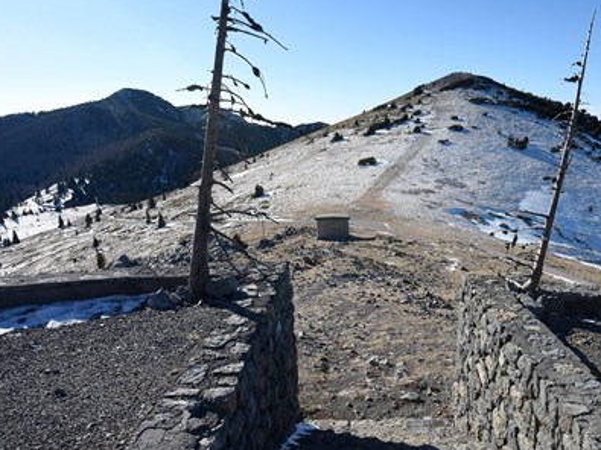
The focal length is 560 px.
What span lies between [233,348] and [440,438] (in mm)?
3675

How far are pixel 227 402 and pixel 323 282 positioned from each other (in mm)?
9853

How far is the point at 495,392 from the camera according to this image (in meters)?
7.42

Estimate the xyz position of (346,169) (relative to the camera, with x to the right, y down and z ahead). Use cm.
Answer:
(270, -313, 3196)

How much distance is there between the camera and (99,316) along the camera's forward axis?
856 cm

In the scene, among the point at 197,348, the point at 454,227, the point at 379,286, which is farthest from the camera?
the point at 454,227

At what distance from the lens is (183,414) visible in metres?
5.26

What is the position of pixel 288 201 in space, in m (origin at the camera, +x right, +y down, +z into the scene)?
(-0.45, -1.06, 26.44)

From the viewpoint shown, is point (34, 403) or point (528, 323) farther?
point (528, 323)

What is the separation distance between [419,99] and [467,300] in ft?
154

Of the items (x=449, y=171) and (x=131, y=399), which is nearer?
(x=131, y=399)

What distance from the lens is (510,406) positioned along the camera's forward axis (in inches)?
267

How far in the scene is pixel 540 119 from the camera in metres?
44.7

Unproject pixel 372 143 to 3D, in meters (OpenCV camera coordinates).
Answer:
(4.97, -5.49, 37.98)

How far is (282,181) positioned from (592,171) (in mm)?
18584

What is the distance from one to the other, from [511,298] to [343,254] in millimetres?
8593

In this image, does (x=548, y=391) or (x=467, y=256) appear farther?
(x=467, y=256)

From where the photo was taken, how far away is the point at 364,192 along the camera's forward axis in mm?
26984

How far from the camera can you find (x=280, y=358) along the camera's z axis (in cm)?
861

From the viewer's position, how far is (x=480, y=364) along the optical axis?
8371 millimetres

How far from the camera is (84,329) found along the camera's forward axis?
8101mm

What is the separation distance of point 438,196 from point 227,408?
22.5 meters

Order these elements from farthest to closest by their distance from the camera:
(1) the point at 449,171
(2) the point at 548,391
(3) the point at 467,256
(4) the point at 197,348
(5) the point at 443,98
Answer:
(5) the point at 443,98, (1) the point at 449,171, (3) the point at 467,256, (4) the point at 197,348, (2) the point at 548,391
